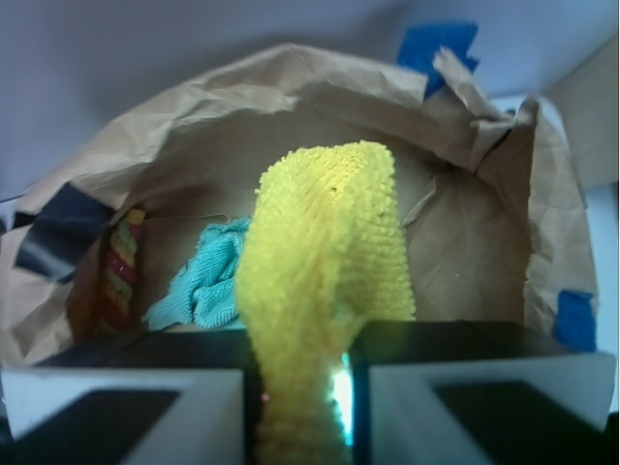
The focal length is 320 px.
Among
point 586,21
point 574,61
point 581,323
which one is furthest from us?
point 574,61

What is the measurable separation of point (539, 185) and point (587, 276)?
0.039 m

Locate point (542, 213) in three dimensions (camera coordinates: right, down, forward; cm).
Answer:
(8.7, -0.8, 10.7)

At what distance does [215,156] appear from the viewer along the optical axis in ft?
0.648

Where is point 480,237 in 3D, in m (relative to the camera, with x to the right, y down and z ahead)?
(0.121, 0.000, 0.204)

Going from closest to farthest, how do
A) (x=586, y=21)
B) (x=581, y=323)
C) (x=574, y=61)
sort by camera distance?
(x=581, y=323) < (x=586, y=21) < (x=574, y=61)

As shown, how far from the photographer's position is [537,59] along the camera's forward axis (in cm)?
18.2

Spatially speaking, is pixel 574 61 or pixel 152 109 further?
pixel 574 61

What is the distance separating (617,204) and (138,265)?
1.143 feet

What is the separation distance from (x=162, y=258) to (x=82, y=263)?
0.299 feet

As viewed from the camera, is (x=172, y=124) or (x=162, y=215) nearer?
(x=172, y=124)

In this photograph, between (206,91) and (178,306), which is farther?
(178,306)

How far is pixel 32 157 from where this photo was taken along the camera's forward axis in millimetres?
210

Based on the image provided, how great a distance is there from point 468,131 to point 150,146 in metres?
0.124

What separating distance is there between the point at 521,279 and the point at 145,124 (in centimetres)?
22.6

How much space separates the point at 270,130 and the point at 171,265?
0.111 m

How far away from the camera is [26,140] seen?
193mm

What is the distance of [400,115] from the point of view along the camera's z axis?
0.141 metres

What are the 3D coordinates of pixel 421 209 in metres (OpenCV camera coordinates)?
(0.083, -0.018, 0.206)

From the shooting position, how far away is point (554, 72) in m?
0.192

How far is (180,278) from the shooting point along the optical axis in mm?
182

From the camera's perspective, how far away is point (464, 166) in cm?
15.8

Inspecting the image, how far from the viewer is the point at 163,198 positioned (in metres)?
0.214
